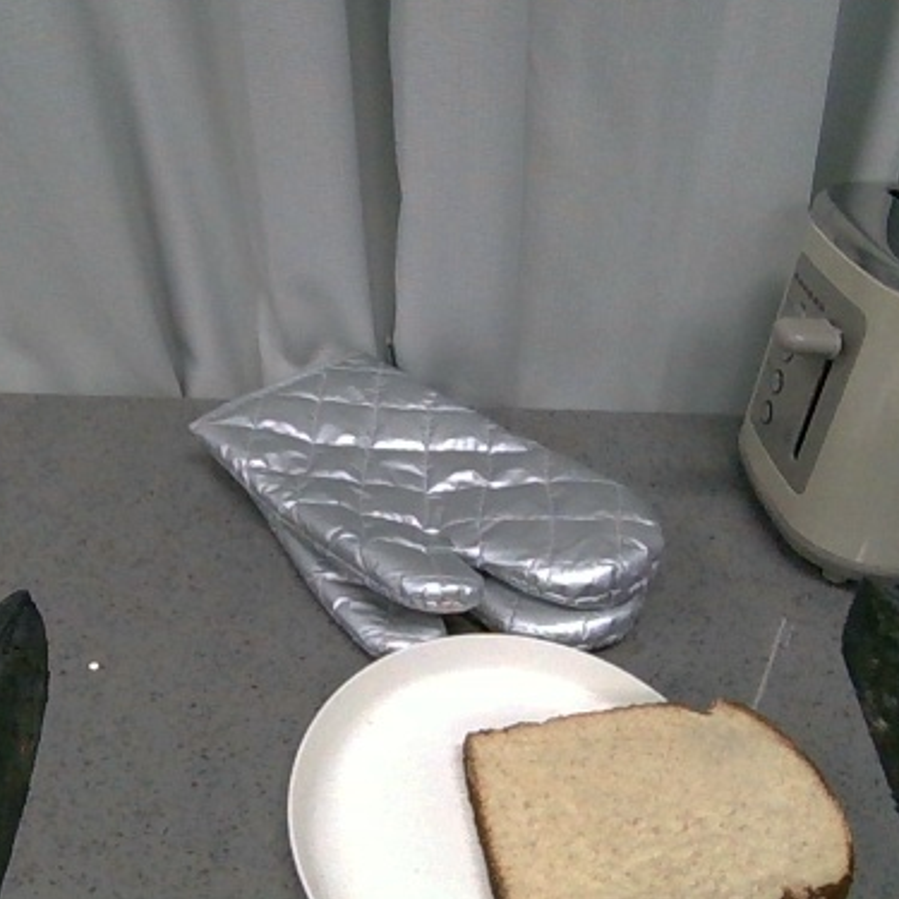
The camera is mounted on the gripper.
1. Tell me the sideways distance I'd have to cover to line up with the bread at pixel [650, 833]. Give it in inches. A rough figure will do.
Right by 4 inches.
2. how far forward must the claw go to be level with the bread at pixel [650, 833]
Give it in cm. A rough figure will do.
17 centimeters.
